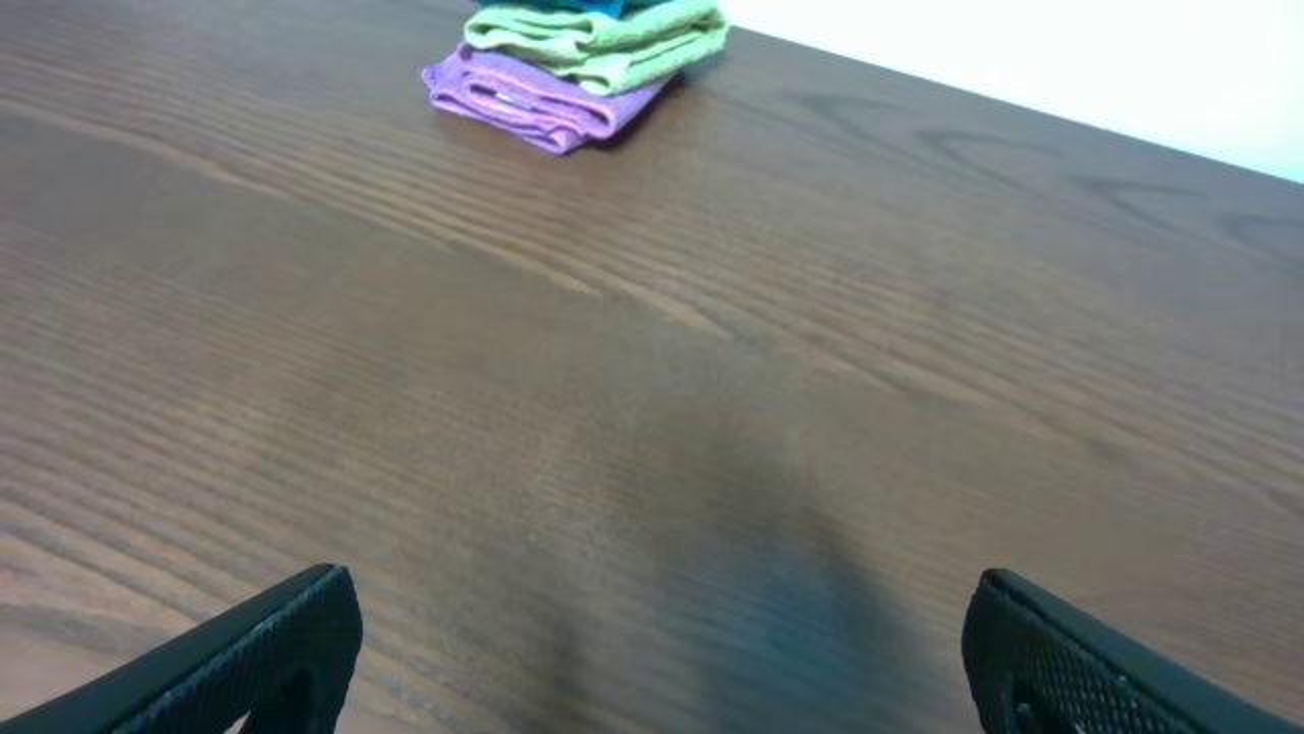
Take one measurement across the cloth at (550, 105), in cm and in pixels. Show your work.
True span ≈ 12.4 cm
Endpoints: (426, 84), (629, 119)
Span in pixels = √((629 - 426)² + (119 - 84)²) = 206 px
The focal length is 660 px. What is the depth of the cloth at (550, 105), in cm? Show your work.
Distance = focal length · true span / span in pixels = 660 · 12.4 / 206 = 39.7 cm
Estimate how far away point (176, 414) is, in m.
0.233
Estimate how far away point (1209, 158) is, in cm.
50.4
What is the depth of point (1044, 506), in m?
0.261
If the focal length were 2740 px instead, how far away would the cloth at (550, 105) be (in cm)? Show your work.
Distance = focal length · true span / span in pixels = 2740 · 12.4 / 206 = 164.9 cm
